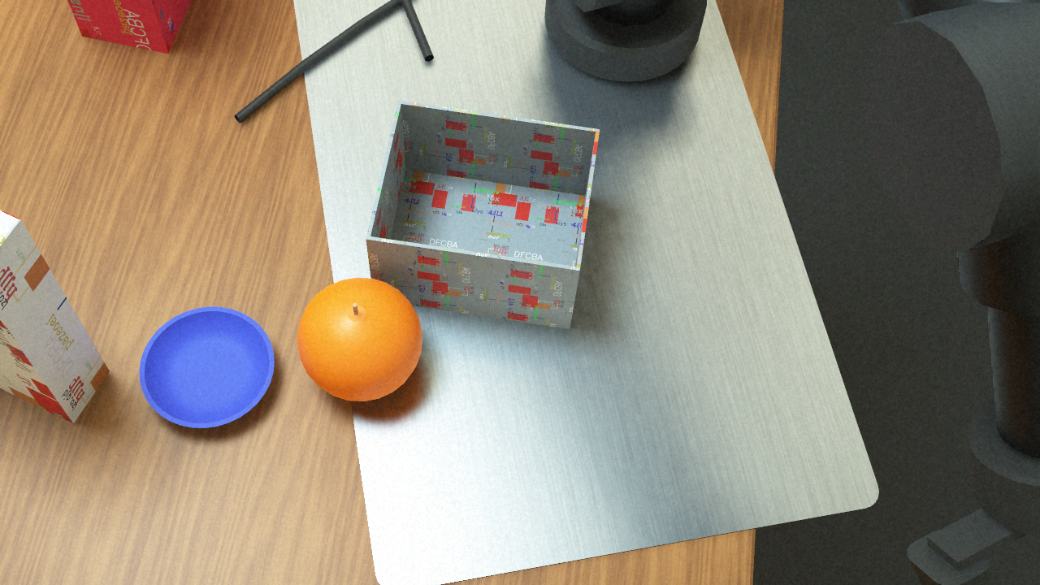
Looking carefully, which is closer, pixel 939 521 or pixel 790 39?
pixel 939 521

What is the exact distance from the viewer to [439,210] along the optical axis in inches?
32.53

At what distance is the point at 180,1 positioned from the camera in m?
0.88

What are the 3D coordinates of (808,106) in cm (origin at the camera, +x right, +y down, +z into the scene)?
(37.5, -24.2, 167.6)

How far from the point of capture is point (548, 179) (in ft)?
2.71

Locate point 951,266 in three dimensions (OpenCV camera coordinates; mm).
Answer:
(526, -31, 1572)

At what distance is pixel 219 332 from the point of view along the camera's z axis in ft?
2.55

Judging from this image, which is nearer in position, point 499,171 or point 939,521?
point 499,171

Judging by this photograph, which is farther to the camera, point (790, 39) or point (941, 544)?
point (790, 39)

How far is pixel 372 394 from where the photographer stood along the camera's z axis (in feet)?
2.40

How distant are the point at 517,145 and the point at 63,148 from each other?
0.984ft

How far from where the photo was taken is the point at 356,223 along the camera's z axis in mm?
823

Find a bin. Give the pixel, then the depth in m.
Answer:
(483, 210), 0.828 m

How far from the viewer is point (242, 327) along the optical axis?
775 millimetres

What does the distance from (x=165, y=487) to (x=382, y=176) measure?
21.8 cm

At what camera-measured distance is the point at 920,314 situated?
1540 millimetres

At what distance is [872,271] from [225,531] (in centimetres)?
103.9

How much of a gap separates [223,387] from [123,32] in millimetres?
271
